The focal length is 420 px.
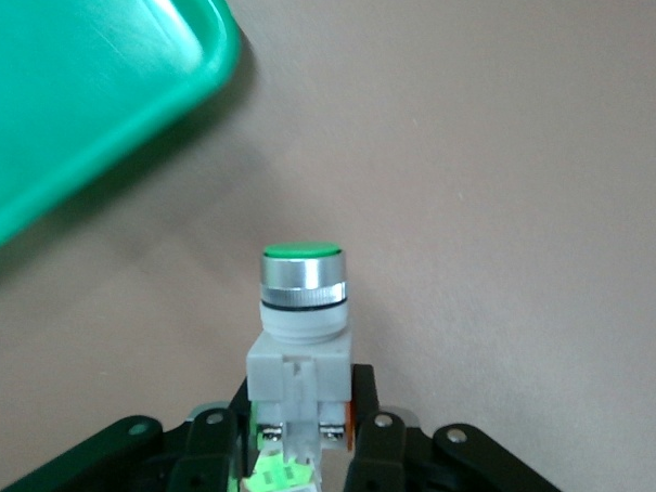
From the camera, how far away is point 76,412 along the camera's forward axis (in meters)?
0.25

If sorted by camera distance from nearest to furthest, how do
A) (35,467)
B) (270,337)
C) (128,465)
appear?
1. (128,465)
2. (270,337)
3. (35,467)

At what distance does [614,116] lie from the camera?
0.754ft

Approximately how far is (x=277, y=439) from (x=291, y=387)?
0.02 metres

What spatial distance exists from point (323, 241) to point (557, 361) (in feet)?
0.52

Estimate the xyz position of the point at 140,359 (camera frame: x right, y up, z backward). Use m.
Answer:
(-0.109, -0.066, -0.247)

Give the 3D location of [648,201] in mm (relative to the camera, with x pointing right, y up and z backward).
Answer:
(185, 26, -235)

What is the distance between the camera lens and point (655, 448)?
25.3cm

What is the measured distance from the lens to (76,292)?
242mm

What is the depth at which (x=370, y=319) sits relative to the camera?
24.4 centimetres

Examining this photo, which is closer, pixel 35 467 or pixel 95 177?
pixel 95 177

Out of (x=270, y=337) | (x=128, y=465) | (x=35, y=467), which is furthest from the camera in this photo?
(x=35, y=467)

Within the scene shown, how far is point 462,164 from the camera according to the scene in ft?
0.77

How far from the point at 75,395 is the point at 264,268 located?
0.20 metres

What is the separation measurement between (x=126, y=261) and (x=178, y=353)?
2.39 inches

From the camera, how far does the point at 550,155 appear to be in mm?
233

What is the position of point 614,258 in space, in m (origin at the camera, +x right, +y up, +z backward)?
(0.167, -0.007, -0.239)

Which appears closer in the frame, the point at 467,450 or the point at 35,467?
the point at 467,450

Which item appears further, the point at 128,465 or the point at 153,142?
the point at 153,142

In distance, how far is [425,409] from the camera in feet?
0.82

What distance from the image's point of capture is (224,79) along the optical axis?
0.674 feet

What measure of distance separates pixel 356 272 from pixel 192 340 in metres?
0.10

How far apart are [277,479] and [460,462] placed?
6.7 centimetres
